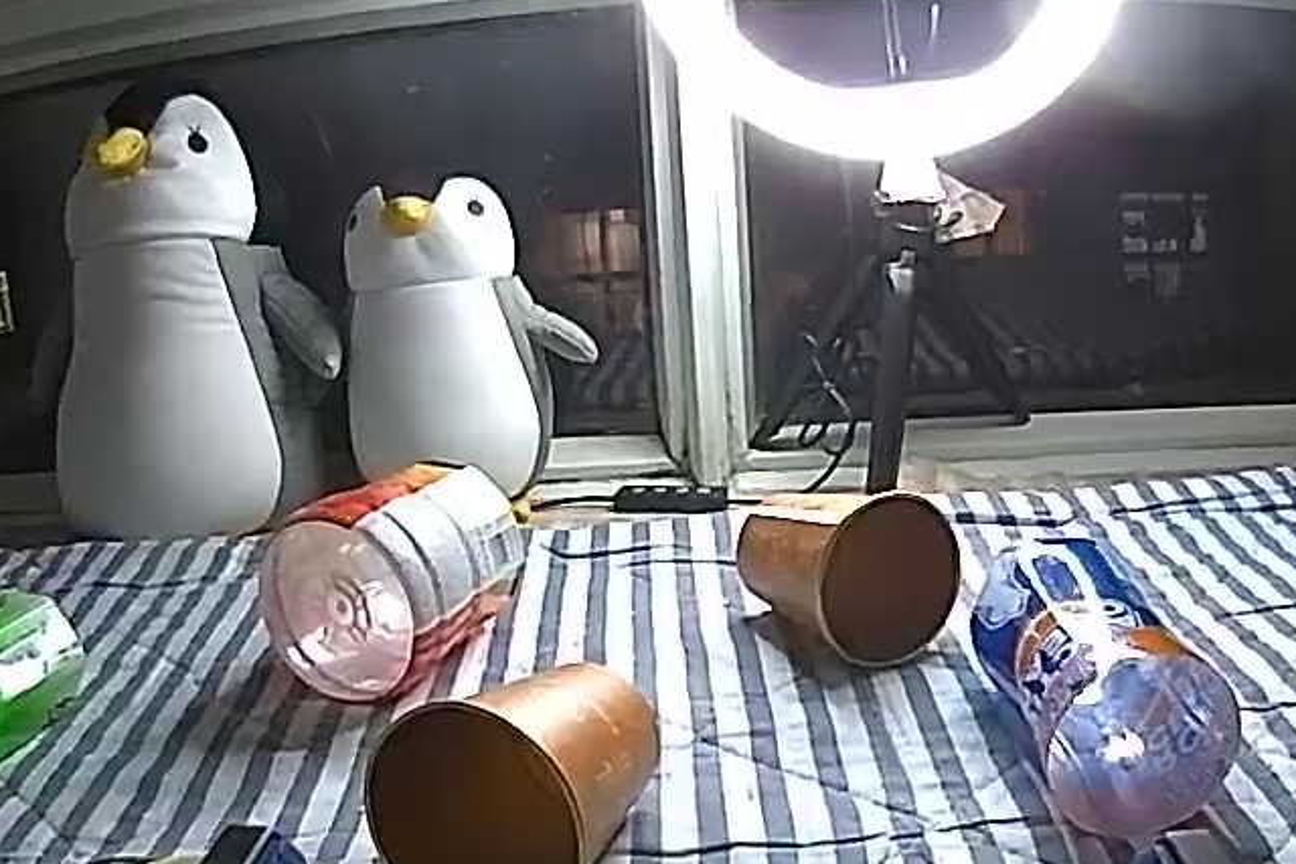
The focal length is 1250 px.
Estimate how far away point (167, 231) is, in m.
0.683
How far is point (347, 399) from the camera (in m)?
0.763
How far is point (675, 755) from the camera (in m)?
0.457
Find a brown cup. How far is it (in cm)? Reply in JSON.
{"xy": [859, 571], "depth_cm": 52.5}
